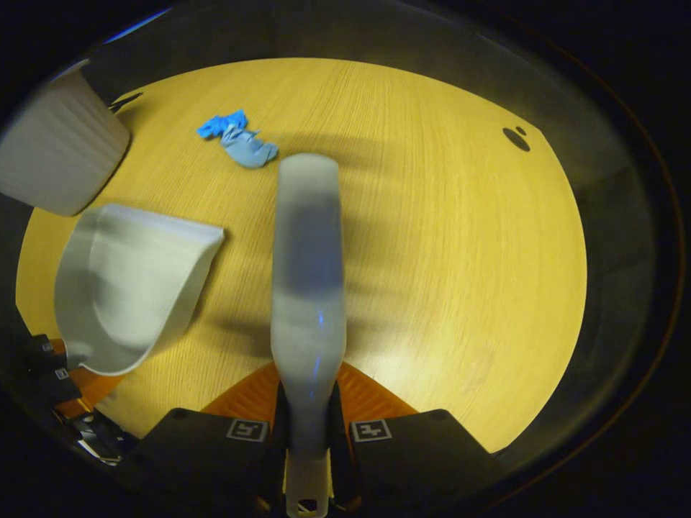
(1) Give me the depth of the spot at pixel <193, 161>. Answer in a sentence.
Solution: The distance between the lens and the spot at pixel <193, 161> is 17.3 centimeters.
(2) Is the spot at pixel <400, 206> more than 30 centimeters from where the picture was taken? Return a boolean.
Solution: false
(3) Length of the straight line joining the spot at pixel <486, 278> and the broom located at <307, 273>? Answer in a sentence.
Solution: Taking depth into account, the spot at pixel <486, 278> and the broom located at <307, 273> are 17.0 centimeters apart.
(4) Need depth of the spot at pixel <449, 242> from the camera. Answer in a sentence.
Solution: In camera coordinates, the spot at pixel <449, 242> has a depth of 18.1 centimeters.
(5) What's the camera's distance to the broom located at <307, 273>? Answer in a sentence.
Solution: The distance from the camera to the broom located at <307, 273> is 8.8 centimeters.
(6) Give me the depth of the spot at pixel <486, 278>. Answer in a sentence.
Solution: The camera sees the spot at pixel <486, 278> at a depth of 17.8 centimeters.
